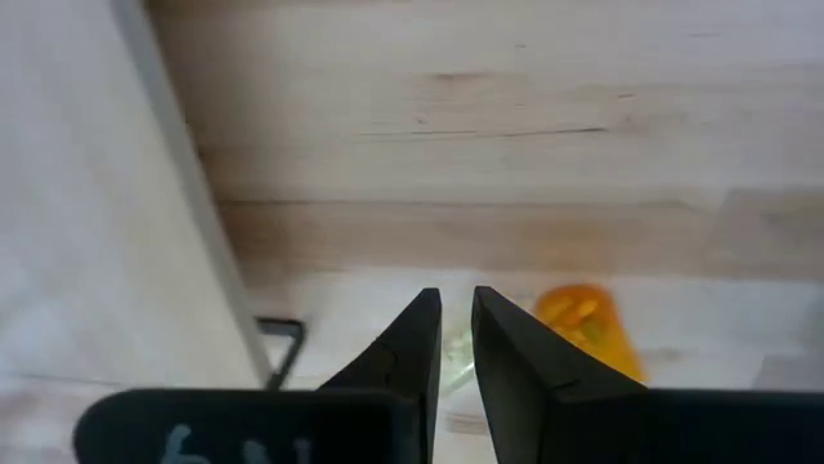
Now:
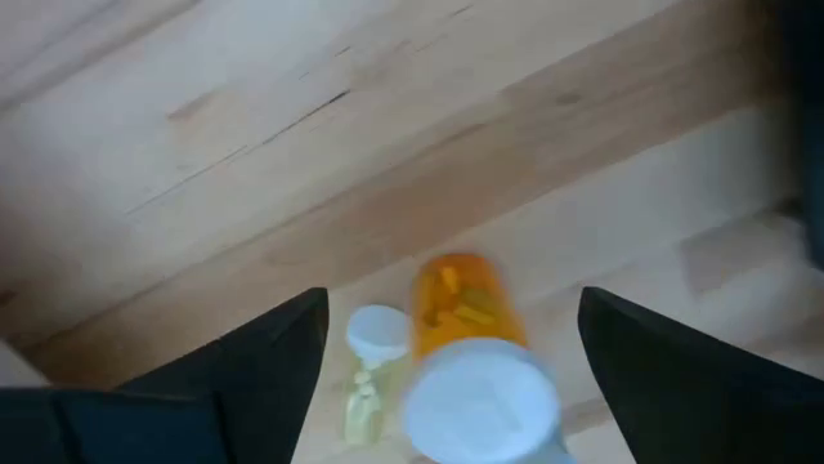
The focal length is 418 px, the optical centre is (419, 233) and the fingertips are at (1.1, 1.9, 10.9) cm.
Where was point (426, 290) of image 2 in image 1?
[559, 307]
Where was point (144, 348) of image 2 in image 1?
[284, 243]
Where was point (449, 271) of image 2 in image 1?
[592, 303]
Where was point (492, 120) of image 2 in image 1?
[696, 205]
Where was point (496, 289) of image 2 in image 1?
[613, 329]
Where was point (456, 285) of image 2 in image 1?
[587, 314]
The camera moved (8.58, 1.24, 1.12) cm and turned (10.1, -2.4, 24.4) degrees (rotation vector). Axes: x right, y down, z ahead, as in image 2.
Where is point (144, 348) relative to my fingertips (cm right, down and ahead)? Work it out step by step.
Match in image 1: (284, 243)
Lens distortion: small
Without the rotation = (284, 243) rotated by (-10.1, 2.4, -24.4) degrees = (331, 368)
Disparity in x = 331 − 144 = 187 px
Pixels from centre = 331 − 419 = -88 px
Depth = (focal length × move right − pixels from centre × move ahead) / disparity = (418 × 8.58 − (-88) × 1.12) / 187 = (3586.44 − (-98.56)) / 187 = 3685 / 187 = 19.7 cm
Right of the camera ≈ -13.1 cm
Down from the camera ≈ 5.5 cm
From the fingertips = (right, down, depth) − fingertips = (-13.1, 5.5, 19.7) − (1.1, 1.9, 10.9) = (-14.2, 3.6, 8.8) cm
Between the fingers? no
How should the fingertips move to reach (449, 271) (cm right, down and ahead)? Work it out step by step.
Match in image 1: (592, 303)
Lens distortion: small
Without the rotation = (592, 303) rotated by (-10.1, 2.4, -24.4) degrees = (648, 294)
Disparity in x = 648 − 449 = 199 px
Pixels from centre = 648 − 419 = 229 px
Depth = (focal length × move right − pixels from centre × move ahead) / disparity = (418 × 8.58 − 229 × 1.12) / 199 = (3586.44 − 256.48) / 199 = 3329.96 / 199 = 16.7 cm
Right of the camera = (x − centre x) × depth / focal length = (449 − 419) × 16.7 / 418 = 1.2 cm
Down from the camera = (y − centre y) × depth / focal length = (271 − 233) × 16.7 / 418 = 1.5 cm
From the fingertips = (right, down, depth) − fingertips = (1.2, 1.5, 16.7) − (1.1, 1.9, 10.9) = (0.1, -0.4, 5.8) cm
Between the fingers? no
